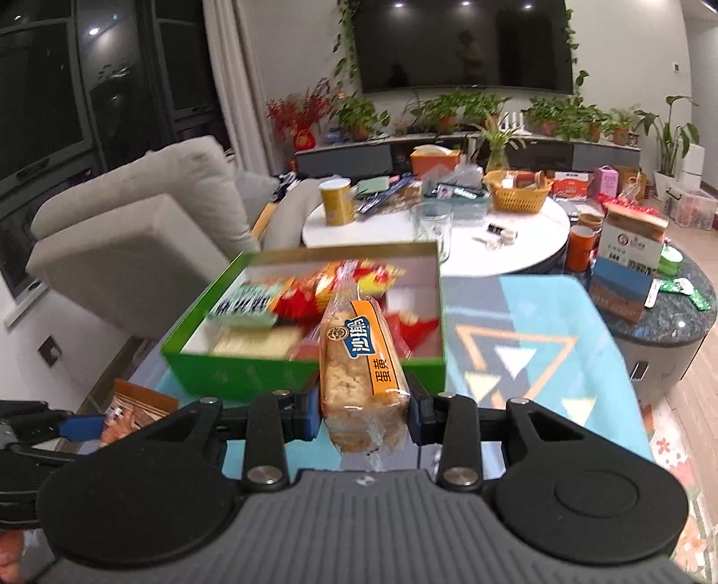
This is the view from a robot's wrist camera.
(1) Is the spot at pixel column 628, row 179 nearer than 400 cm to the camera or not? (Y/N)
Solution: Y
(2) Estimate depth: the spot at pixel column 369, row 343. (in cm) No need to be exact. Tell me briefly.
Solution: Somewhere near 13 cm.
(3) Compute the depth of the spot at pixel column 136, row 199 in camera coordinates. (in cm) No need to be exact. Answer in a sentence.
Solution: I'd estimate 49 cm.
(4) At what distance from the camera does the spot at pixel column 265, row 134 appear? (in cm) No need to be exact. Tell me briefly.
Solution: 214 cm.
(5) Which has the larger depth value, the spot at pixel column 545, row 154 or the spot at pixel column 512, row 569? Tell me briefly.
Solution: Farther: the spot at pixel column 545, row 154
